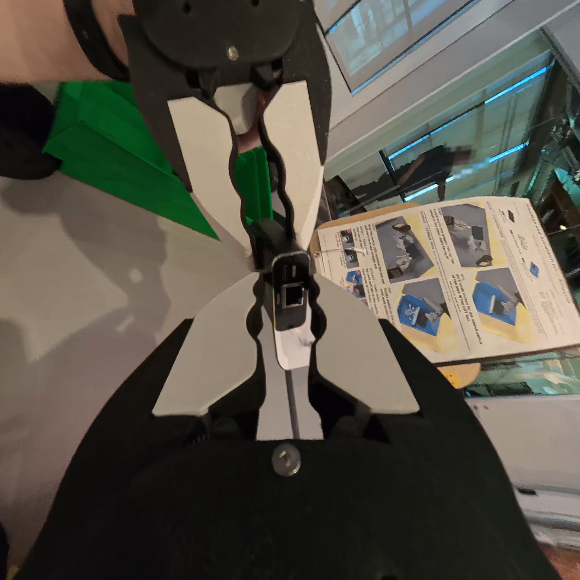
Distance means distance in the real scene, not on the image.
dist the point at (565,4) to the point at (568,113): 1.14 m.
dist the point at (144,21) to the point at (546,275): 0.62 m.
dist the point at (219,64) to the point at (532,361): 4.26 m.
